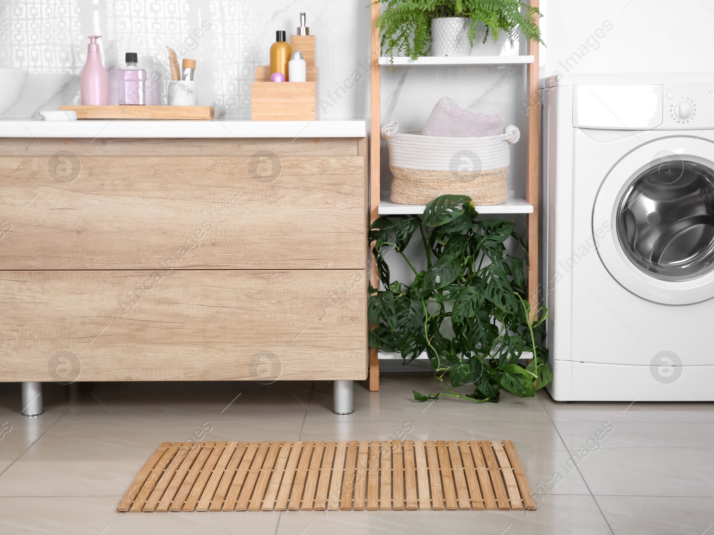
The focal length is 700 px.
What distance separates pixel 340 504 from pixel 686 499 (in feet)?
2.21

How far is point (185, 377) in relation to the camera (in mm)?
1757

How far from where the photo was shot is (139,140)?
1.70 metres

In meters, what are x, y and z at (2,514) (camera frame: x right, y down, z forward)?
(-0.68, 0.47, 1.35)

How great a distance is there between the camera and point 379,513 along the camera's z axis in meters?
1.34

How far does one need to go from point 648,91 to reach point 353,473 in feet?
3.92

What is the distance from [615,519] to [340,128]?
1.02 m

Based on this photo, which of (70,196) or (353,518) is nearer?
(353,518)

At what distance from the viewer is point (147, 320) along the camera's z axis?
1731 millimetres

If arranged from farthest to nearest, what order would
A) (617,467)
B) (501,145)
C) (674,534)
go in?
1. (501,145)
2. (617,467)
3. (674,534)

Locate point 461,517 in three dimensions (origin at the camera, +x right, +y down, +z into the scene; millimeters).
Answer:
(195, 469, 1315)

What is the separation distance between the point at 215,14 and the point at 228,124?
70 centimetres

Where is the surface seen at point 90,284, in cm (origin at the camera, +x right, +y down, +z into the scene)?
(-65, 4, 172)

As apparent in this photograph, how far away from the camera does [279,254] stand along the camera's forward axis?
1.70m

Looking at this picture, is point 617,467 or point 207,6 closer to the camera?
point 617,467

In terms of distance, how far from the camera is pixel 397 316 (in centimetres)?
188

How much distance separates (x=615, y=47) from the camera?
2.16 meters

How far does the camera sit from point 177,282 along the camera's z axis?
1.72m

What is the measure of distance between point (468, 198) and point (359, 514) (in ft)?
2.82

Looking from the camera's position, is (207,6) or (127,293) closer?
(127,293)

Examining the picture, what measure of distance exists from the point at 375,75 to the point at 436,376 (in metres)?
0.87

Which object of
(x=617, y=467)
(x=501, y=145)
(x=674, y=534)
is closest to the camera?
(x=674, y=534)

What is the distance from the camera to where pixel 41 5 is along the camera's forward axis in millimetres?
2214
